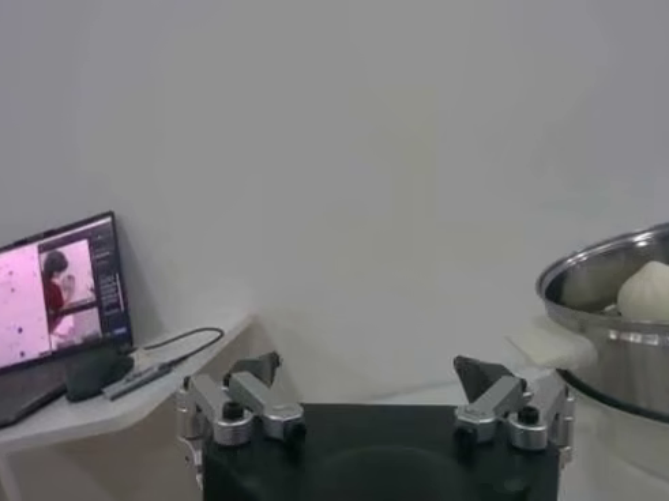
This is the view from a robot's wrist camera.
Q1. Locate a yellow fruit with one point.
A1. No yellow fruit in this image.

